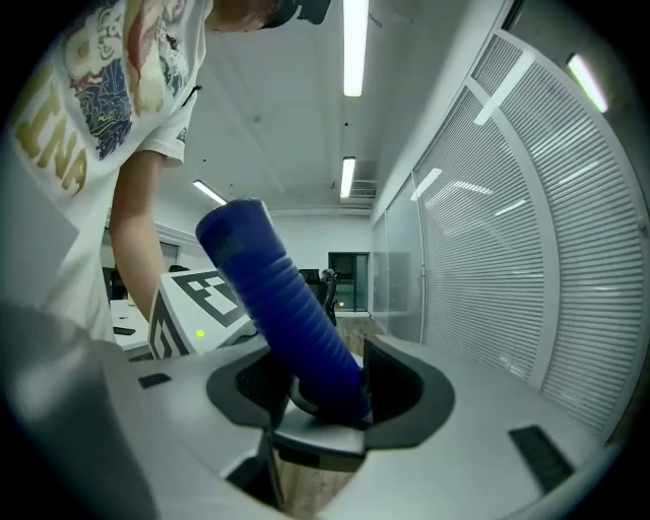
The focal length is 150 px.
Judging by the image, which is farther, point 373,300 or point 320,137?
point 373,300

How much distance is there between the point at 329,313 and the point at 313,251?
7.952 feet

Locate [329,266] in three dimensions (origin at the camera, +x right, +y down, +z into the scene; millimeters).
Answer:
(13, 171, 4278)

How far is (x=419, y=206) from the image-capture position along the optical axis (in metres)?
1.58

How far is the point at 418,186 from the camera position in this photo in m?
1.55

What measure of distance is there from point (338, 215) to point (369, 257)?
1.47 metres

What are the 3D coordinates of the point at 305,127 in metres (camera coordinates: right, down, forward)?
(-0.417, -2.323, 2.164)

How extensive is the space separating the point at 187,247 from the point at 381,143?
555.5 cm

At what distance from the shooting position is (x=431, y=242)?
138.6 centimetres

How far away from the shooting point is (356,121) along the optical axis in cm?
213.2

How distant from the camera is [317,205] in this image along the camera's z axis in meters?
4.14

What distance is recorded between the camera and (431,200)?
52.72 inches

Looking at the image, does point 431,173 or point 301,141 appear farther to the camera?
point 301,141

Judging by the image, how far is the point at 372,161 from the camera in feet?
10.19

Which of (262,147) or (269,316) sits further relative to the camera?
(262,147)

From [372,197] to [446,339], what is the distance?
11.448 feet

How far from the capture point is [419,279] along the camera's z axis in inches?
62.84

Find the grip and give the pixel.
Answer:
[285,306]
